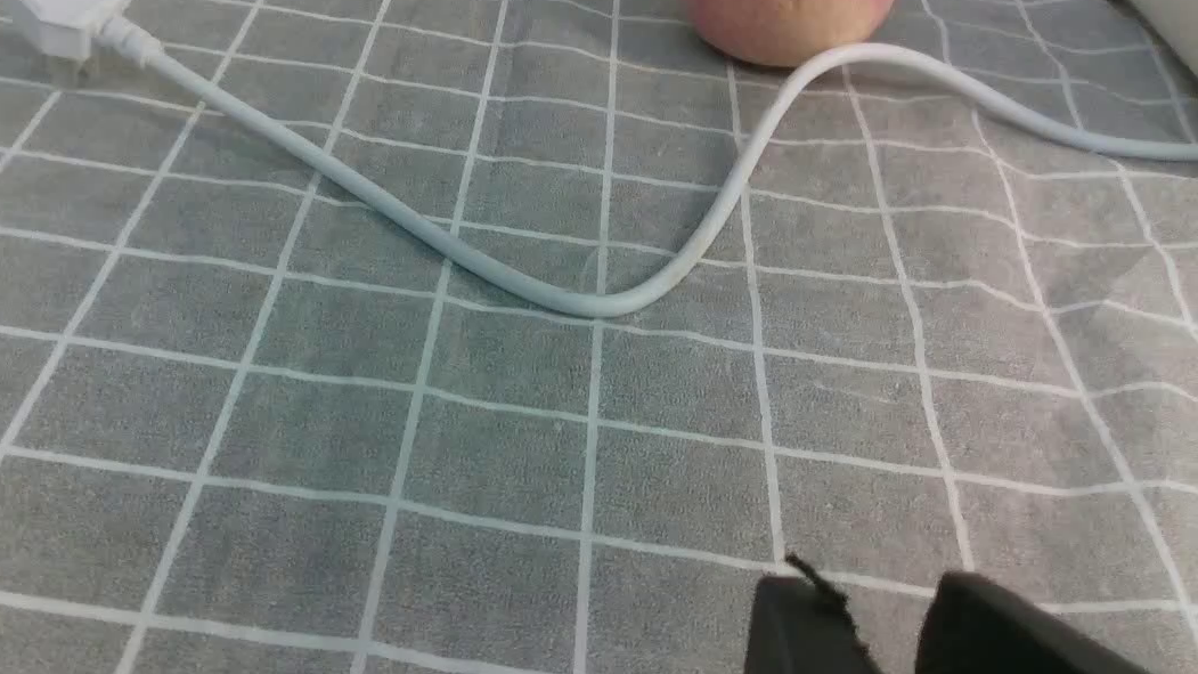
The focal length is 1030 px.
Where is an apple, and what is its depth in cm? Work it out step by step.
Pixel: (769, 11)
Endpoints: (687, 15), (886, 15)
Span in pixels = 886 − 687 = 199 px
Actual span ≈ 7.2 cm
Depth = focal length × actual span / span in pixels = 1030 × 7.2 / 199 = 37.3 cm
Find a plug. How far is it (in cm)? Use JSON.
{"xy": [60, 0], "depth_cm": 32.6}
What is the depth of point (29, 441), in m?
0.230
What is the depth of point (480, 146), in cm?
34.3
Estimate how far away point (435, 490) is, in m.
0.239
